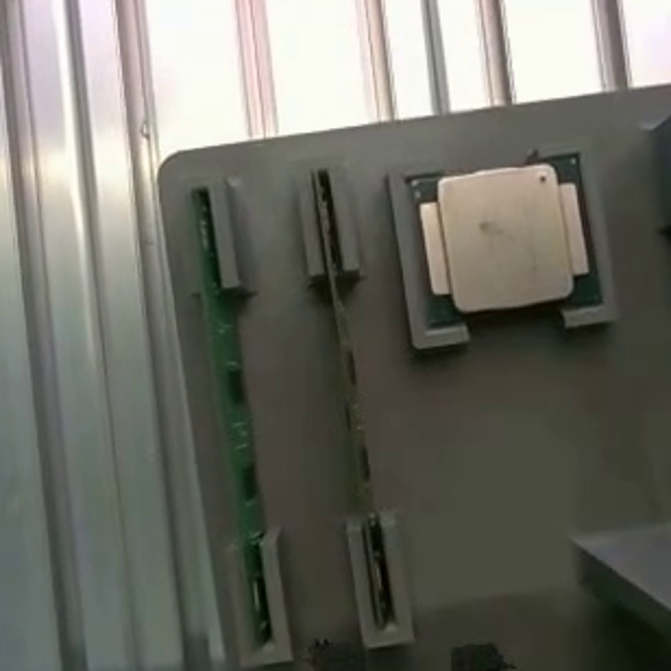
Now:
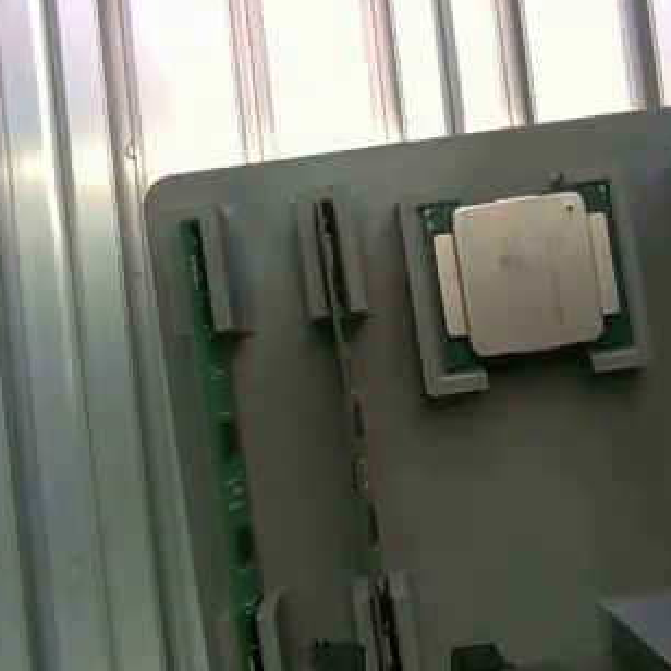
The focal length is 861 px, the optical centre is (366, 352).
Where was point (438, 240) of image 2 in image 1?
[424, 208]
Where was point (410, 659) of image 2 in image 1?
[399, 584]
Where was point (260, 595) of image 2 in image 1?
[263, 529]
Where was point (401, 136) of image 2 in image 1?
[392, 115]
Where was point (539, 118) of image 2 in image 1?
[516, 99]
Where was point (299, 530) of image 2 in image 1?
[299, 472]
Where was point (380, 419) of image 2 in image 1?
[372, 371]
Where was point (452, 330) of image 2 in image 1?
[436, 288]
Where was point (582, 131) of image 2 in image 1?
[556, 111]
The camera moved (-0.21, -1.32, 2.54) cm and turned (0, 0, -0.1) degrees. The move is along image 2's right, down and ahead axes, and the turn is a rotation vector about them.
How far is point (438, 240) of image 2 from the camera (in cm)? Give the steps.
Same point in image 1: (424, 208)
Lens distortion: small
With the camera's turn undone = (424, 208) rotated by (0, 0, 0.1) degrees = (424, 208)
Parallax in y = 208 − 240 = -32 px
Pixels from centre = 208 − 352 = -144 px
Depth = (focal length × move down − pixels from centre × move ahead) / parallax = (861 × (-1.32) − (-144) × 2.54) / (-32) = (-1136.52 − (-365.76)) / (-32) = -770.76 / (-32) = 24.1 cm
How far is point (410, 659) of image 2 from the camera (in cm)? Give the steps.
Same point in image 1: (399, 584)
Lens distortion: small
With the camera's turn undone = (399, 584) rotated by (0, 0, 0.1) degrees = (399, 584)
Parallax in y = 584 − 659 = -75 px
Pixels from centre = 584 − 352 = 232 px
Depth = (focal length × move down − pixels from centre × move ahead) / parallax = (861 × (-1.32) − 232 × 2.54) / (-75) = (-1136.52 − 589.28) / (-75) = -1725.8 / (-75) = 23.0 cm
